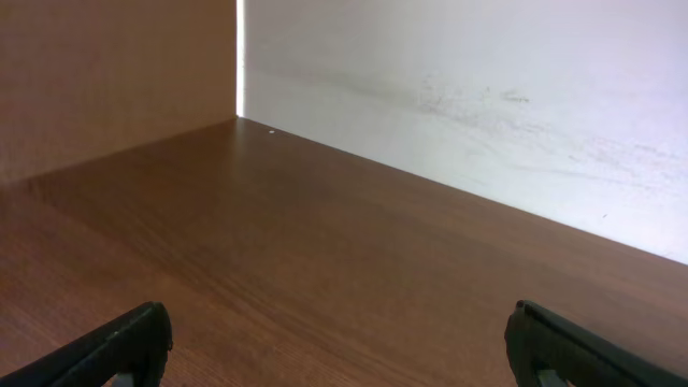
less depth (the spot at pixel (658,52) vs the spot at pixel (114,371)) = The spot at pixel (114,371)
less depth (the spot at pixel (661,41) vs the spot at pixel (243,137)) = The spot at pixel (661,41)
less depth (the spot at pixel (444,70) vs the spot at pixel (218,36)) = The spot at pixel (444,70)
